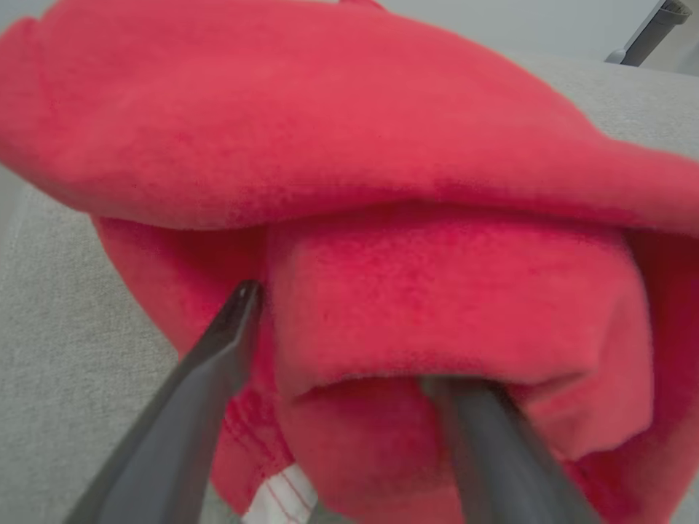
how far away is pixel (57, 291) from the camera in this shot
About 16.4 centimeters.
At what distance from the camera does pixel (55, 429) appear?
About 13.1 centimeters.
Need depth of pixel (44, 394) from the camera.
About 13.8 centimeters.
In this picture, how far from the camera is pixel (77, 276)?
About 16.8 centimeters.
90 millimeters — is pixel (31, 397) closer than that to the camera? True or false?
False.
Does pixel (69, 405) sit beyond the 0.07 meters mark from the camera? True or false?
True.
